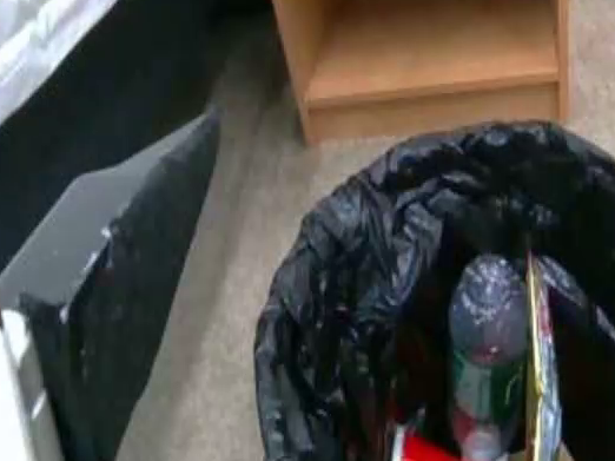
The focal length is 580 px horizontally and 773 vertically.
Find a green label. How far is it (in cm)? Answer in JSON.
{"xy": [485, 390], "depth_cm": 41.3}
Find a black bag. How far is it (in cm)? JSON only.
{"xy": [351, 331], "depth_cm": 40.6}
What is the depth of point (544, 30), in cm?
86.2
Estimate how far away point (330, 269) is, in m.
0.386
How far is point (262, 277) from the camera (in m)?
0.763
